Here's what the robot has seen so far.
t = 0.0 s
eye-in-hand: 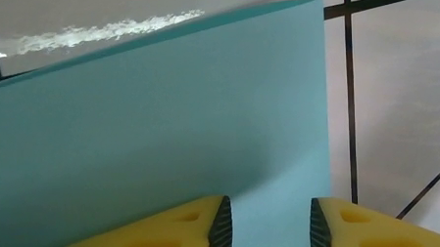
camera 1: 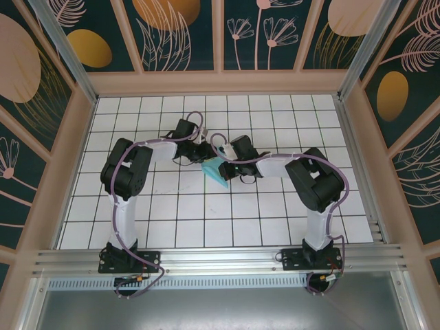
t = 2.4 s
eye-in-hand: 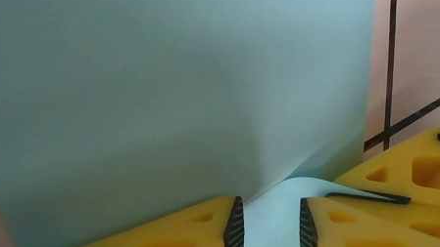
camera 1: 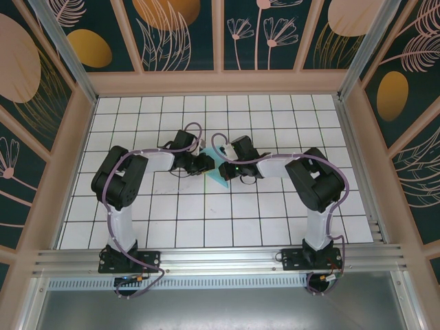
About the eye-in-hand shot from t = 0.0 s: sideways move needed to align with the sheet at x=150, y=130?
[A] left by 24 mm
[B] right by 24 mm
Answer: A
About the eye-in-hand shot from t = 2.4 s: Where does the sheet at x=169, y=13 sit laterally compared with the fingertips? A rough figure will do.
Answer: left by 20 mm
